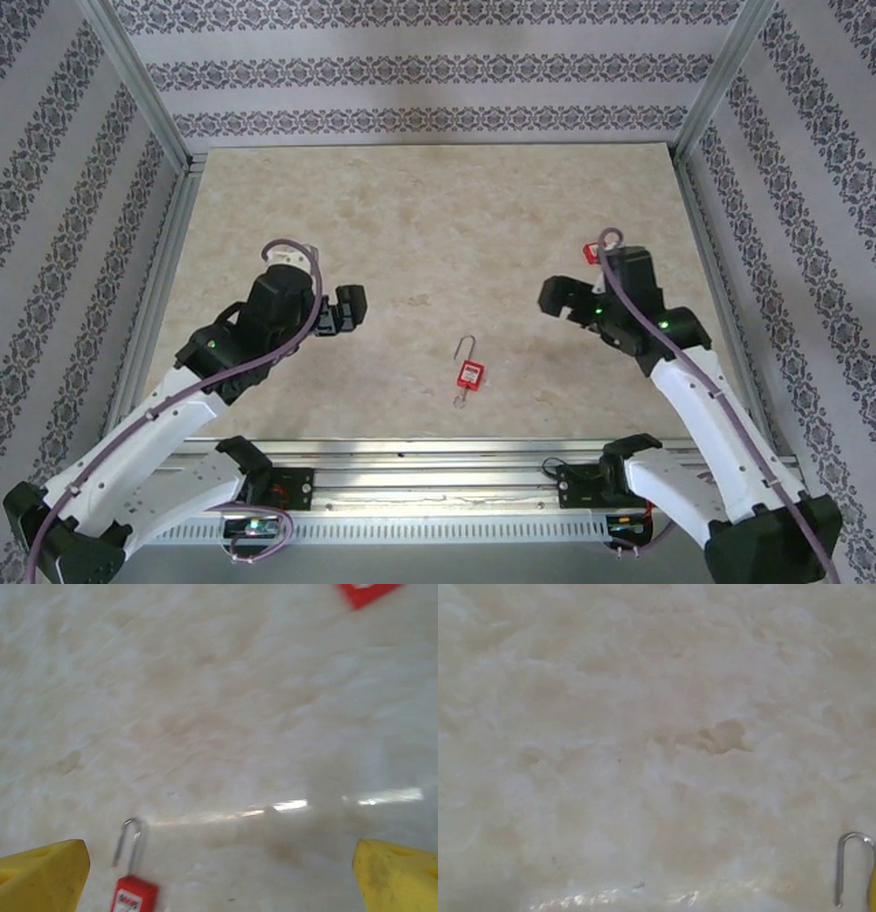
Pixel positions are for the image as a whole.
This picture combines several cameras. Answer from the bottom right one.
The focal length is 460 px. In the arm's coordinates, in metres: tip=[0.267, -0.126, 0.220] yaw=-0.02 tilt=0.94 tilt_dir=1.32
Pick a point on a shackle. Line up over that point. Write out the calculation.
Shackle: pixel (840, 868)
Where the gripper would land: (539, 908)
Gap right in the image ≈ 0.216 m
Gap up in the image ≈ 0.030 m
Image right, in the arm's axes = (cos(yaw), sin(yaw)) = (cos(-0.02), sin(-0.02)) = (1.000, -0.020)
Image up, in the arm's axes = (-sin(yaw), cos(yaw)) = (0.020, 1.000)
Move = gap right · image right + gap up · image up = 0.216 · (1.000, -0.020) + 0.030 · (0.020, 1.000) = (0.217, 0.026) m
Target = tip + move = (0.267, -0.126) + (0.217, 0.026) = (0.484, -0.100) m
Distance to move = √(0.217² + 0.026²) = 0.219 m
Already lined up (within 0.02 m)? 0.219 ≥ 0.02, so no
